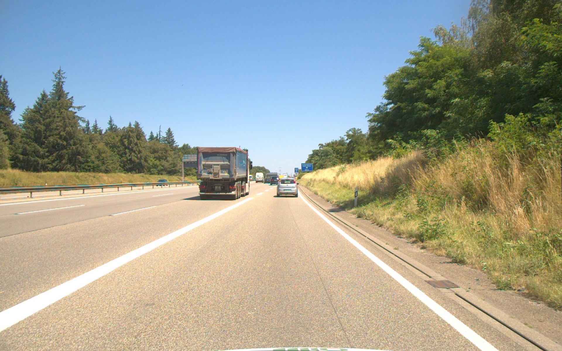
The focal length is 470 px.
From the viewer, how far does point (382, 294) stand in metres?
6.20

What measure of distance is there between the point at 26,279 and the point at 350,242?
6.90m

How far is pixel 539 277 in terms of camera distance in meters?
6.62

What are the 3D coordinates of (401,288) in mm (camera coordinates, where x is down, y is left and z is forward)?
(1549, -1618, 6624)

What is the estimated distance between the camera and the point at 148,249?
32.9ft

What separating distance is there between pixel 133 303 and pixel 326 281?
278cm

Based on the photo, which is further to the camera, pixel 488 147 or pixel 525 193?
pixel 488 147

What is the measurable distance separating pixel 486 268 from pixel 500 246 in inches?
33.6

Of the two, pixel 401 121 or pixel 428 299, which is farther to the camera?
pixel 401 121

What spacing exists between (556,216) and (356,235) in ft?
18.1

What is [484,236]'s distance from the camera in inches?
366

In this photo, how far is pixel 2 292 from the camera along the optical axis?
6.18 meters

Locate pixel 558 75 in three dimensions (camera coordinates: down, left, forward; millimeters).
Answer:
(-2752, -8122, 14085)

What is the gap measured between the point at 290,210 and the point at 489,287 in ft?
51.0

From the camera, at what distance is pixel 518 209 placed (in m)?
8.97

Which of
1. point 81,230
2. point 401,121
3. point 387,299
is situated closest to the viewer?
point 387,299

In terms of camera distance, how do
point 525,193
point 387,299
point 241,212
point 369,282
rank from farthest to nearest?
point 241,212 → point 525,193 → point 369,282 → point 387,299

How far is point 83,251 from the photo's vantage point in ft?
31.1

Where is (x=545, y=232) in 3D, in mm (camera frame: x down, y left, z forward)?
(946, -4305, 7840)

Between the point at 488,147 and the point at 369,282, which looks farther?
the point at 488,147

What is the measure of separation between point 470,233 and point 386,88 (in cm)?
3703

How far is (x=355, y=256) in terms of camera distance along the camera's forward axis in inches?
366

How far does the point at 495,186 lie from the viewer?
452 inches
